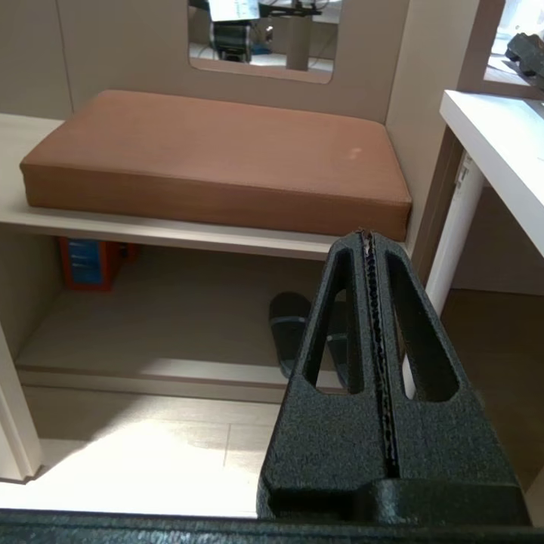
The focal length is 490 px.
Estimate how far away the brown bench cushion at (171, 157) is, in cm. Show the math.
Physical size: about 64.9 cm
Opposite edges: (37, 144), (404, 180)
Size in pixels = sqrt((404 - 37)^2 + (180 - 144)^2) = 369 px
Depth = focal length * physical size / size in pixels = 490 * 64.9 / 369 = 86.2 cm
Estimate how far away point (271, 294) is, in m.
1.24
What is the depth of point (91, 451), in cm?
92.5
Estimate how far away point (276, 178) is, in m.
0.84
